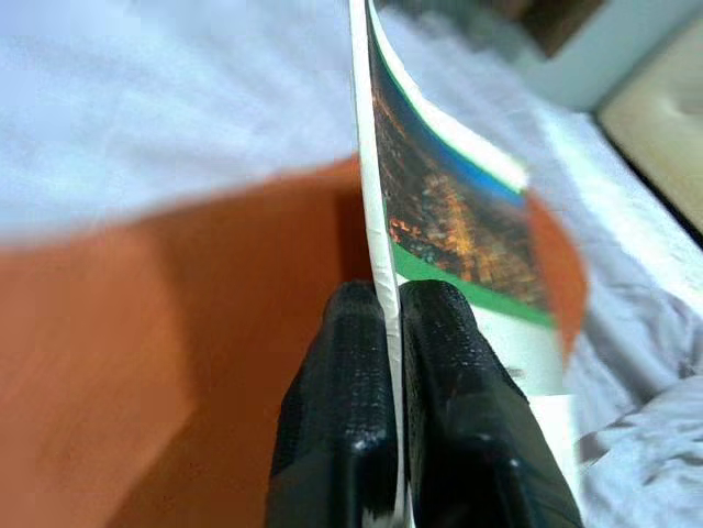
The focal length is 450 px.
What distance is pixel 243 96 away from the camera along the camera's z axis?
14.48 inches

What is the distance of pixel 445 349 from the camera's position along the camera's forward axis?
6.8cm

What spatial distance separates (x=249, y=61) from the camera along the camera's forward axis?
409mm

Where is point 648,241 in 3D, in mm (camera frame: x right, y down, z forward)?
(545, -42, 820)

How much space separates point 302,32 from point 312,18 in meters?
0.056

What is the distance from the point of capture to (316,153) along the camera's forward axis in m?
0.378

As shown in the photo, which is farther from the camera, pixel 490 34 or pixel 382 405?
pixel 490 34

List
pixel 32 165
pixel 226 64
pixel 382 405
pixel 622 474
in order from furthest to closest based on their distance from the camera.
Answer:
pixel 226 64, pixel 622 474, pixel 32 165, pixel 382 405

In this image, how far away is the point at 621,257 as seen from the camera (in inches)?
22.26

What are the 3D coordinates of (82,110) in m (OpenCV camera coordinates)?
(-0.162, -0.091, 0.261)

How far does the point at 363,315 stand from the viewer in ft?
0.250

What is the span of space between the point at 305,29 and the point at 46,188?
397 millimetres

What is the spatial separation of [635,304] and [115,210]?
0.547m

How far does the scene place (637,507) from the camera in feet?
0.940

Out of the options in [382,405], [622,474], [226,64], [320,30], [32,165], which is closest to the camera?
[382,405]

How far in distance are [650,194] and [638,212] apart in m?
0.170

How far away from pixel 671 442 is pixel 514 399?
1.199 feet

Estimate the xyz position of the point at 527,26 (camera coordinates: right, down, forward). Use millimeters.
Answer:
(344, -474, 880)

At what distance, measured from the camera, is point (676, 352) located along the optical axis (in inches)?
19.18

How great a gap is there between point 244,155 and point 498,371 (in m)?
0.291

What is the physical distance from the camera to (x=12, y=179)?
0.209 meters

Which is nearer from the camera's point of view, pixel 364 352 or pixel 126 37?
pixel 364 352

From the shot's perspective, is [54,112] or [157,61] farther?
[157,61]
